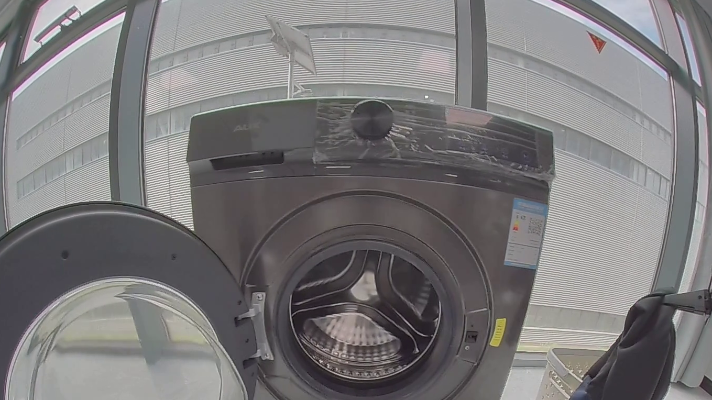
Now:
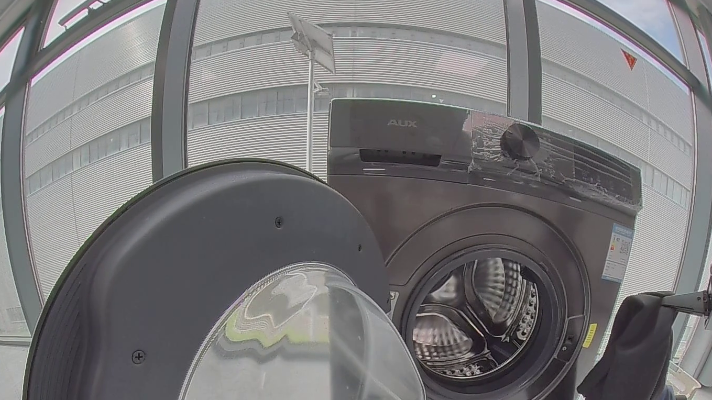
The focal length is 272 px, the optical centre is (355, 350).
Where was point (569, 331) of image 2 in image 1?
[471, 328]
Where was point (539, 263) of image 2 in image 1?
[416, 253]
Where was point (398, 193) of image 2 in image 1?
[250, 196]
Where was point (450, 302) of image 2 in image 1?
[371, 301]
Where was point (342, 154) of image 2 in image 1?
[197, 166]
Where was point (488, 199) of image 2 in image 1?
[343, 188]
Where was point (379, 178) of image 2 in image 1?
[233, 183]
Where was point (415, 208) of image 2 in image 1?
[267, 208]
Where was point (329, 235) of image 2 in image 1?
[127, 253]
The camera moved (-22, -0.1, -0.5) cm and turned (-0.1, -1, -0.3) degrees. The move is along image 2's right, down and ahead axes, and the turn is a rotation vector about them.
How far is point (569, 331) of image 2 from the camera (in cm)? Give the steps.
Match in image 1: (471, 328)
Lens distortion: too large to triangulate
Depth by eye: about 46.8 cm
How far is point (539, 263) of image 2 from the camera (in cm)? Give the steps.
Match in image 1: (416, 253)
Lens distortion: too large to triangulate
Depth by eye: about 41.1 cm
